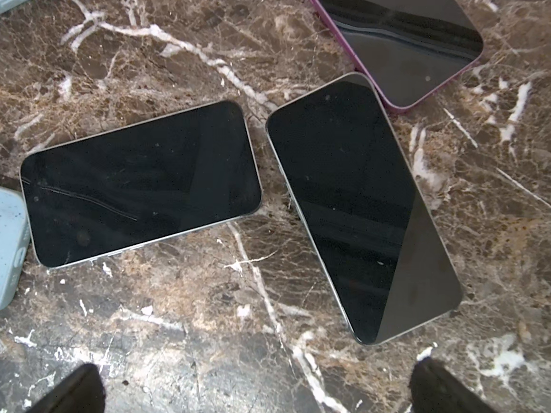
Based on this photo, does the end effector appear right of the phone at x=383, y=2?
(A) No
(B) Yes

(A) No

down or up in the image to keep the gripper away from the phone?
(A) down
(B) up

(A) down

